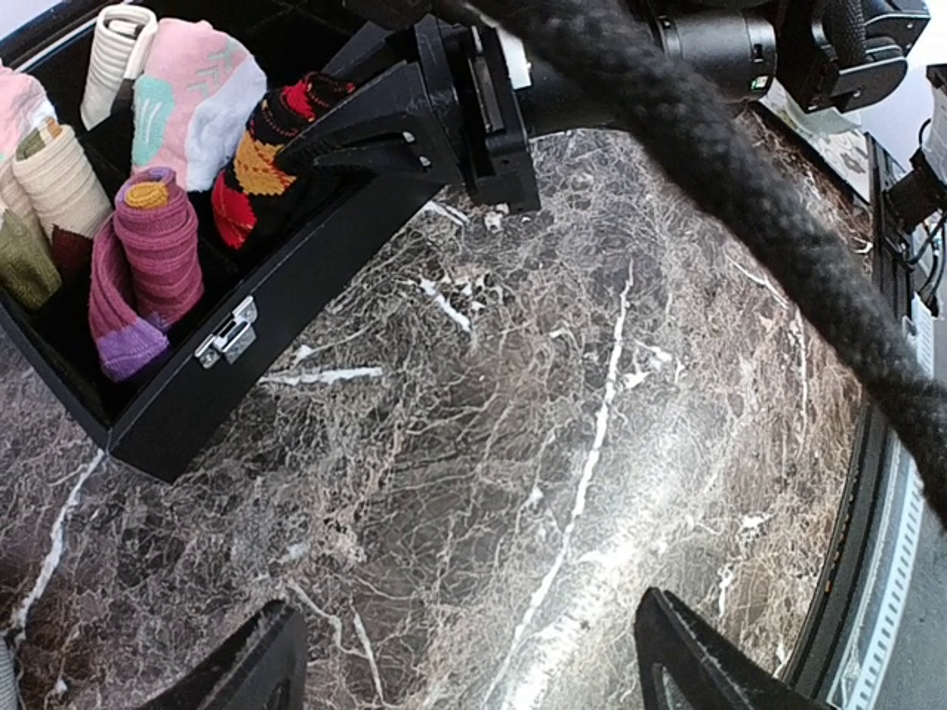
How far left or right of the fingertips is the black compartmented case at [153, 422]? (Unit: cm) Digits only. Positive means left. 11.6
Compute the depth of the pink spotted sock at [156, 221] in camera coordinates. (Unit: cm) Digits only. 16.0
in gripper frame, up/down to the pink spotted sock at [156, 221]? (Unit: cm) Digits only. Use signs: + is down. -6.8
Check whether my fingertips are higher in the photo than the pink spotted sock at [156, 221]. no
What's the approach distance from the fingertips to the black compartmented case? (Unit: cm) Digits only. 7.6
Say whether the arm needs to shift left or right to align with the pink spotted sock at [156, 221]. left
